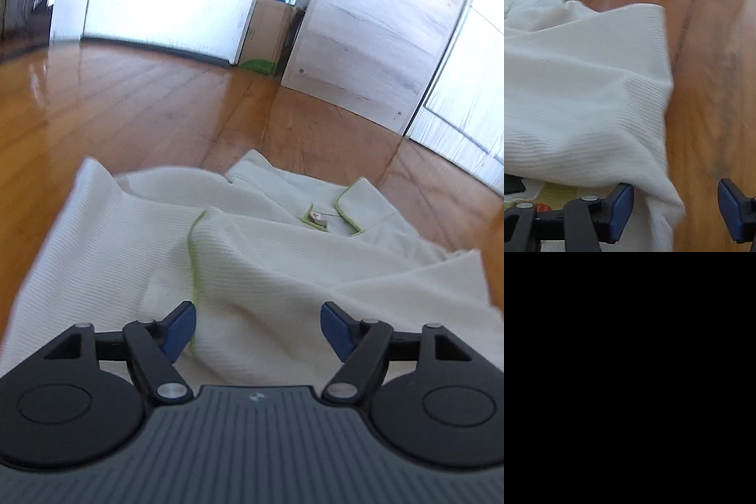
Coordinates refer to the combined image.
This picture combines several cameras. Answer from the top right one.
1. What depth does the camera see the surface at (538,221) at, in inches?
3.3 inches
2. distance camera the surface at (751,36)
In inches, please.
12.2 inches
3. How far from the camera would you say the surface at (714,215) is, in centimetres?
16.9 centimetres
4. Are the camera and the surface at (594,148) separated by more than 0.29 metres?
no
